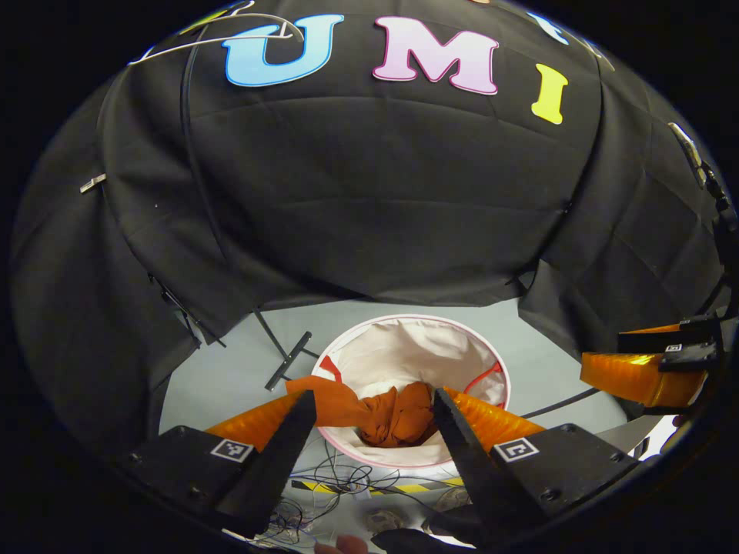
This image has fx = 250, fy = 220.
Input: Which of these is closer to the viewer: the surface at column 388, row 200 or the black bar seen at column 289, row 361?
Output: surface at column 388, row 200
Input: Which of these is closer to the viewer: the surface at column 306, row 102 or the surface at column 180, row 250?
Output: surface at column 306, row 102
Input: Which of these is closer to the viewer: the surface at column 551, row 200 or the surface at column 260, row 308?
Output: surface at column 551, row 200
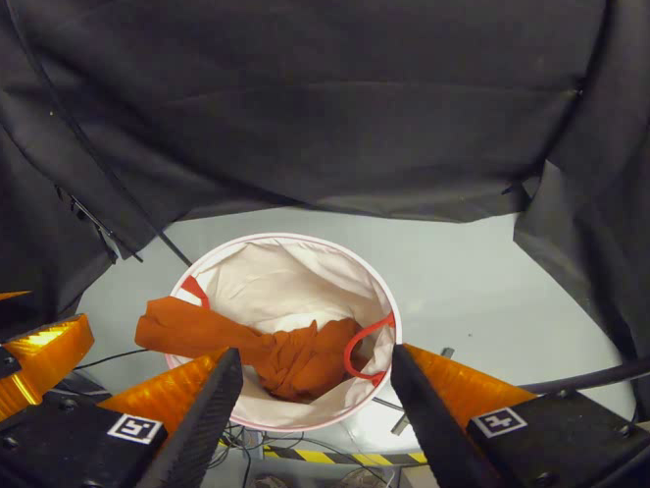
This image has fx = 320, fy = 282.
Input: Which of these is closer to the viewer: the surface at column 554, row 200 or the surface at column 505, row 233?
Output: surface at column 554, row 200
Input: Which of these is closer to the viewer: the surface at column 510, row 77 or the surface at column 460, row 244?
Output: surface at column 510, row 77
